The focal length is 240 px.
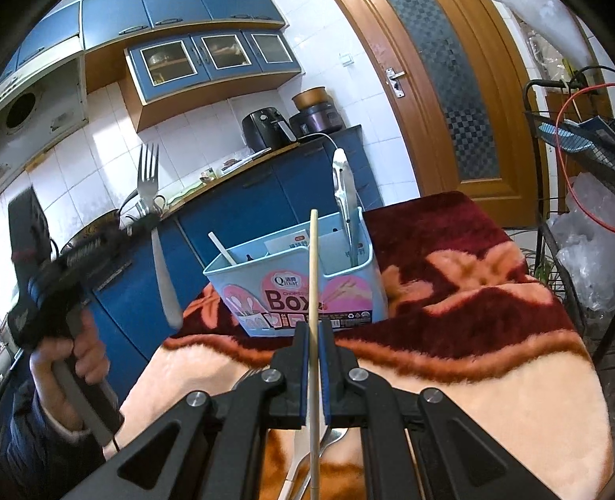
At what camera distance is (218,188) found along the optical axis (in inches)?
32.64

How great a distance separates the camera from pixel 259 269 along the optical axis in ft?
0.771

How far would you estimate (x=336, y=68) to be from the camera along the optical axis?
4.044ft

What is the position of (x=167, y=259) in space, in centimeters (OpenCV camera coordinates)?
(-46.4, 2.6, 71.4)

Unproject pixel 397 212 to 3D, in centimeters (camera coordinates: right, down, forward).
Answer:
(17.4, -7.4, 44.9)

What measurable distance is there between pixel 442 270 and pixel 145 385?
462mm

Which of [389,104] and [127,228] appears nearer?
[127,228]

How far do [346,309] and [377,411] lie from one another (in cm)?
18.3

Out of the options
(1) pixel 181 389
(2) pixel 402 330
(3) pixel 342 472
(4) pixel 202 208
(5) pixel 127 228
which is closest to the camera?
(3) pixel 342 472

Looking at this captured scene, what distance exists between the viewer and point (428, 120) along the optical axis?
1055 millimetres

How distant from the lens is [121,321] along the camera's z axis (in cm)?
59.0

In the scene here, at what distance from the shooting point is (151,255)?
674 millimetres

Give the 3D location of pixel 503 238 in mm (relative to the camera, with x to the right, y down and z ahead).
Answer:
(259, -21, 244)

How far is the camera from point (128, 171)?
3.178 feet

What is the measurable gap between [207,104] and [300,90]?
2.201 feet

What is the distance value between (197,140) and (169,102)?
0.345m

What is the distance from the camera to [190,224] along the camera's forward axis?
766 millimetres

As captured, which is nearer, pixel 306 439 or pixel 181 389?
pixel 306 439

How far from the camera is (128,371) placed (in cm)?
58.0

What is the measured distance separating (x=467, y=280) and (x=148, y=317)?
0.848 meters

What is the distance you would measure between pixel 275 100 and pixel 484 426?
197.0cm

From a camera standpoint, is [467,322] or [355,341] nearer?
[467,322]

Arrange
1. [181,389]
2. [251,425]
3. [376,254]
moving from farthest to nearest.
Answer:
1. [376,254]
2. [181,389]
3. [251,425]
